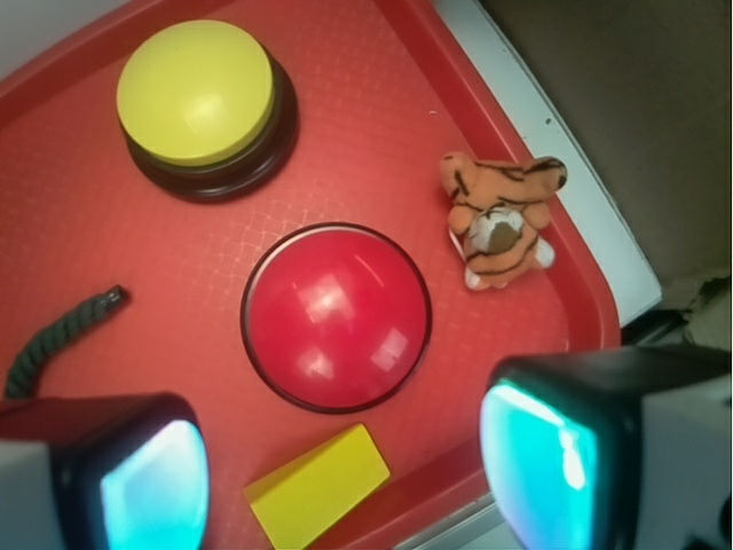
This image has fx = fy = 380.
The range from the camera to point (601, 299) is 0.171 meters.
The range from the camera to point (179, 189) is 0.175 meters.
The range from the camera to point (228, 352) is 0.180 meters.
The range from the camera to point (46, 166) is 0.188 meters.
